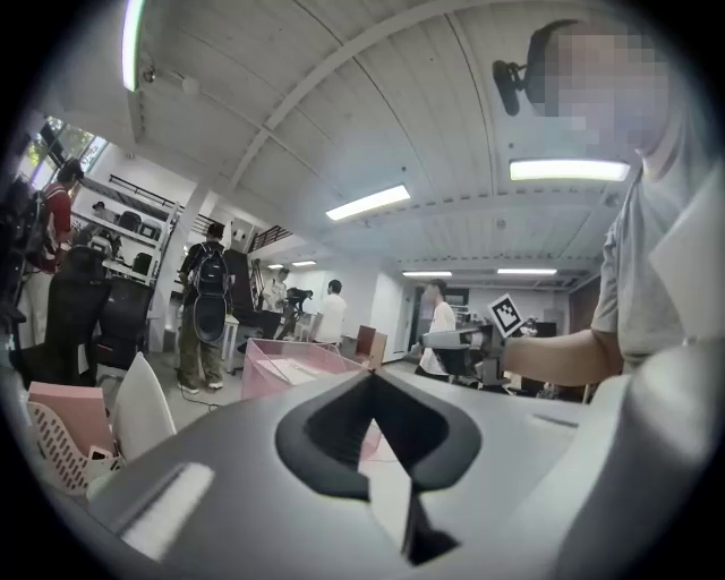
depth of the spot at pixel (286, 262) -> Around 5.404 meters
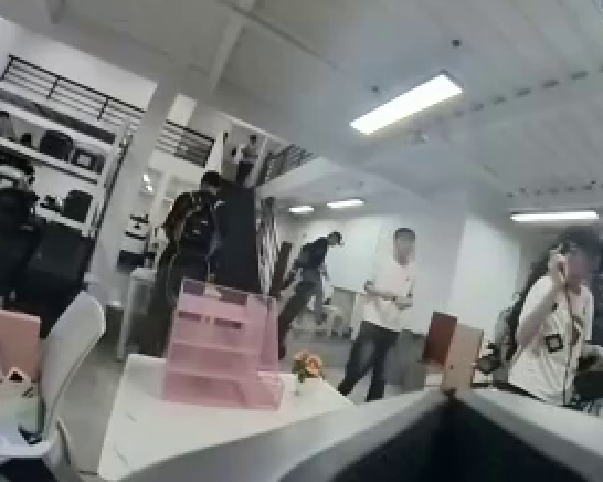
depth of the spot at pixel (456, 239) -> Around 4.044 meters
